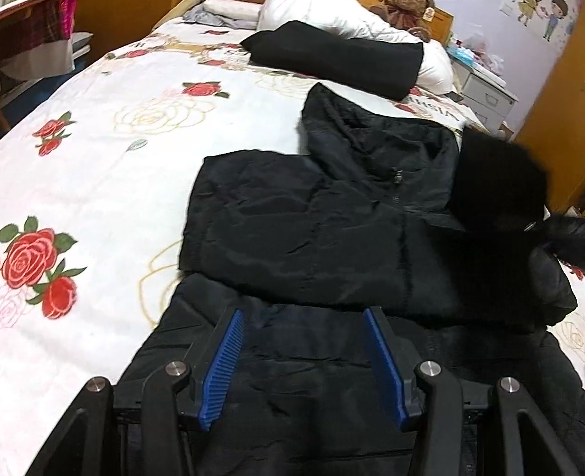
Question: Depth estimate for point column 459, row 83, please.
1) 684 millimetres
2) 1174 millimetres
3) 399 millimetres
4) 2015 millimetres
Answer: 2) 1174 millimetres

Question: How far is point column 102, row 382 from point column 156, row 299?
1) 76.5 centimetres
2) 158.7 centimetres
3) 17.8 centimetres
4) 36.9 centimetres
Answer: 3) 17.8 centimetres

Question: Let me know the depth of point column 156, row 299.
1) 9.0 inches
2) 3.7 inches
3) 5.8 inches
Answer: 1) 9.0 inches

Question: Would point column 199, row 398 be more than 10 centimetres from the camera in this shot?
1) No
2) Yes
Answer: 1) No

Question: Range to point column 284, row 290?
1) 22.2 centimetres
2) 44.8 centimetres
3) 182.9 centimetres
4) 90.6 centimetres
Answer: 1) 22.2 centimetres

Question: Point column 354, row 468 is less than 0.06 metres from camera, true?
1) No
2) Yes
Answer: 1) No

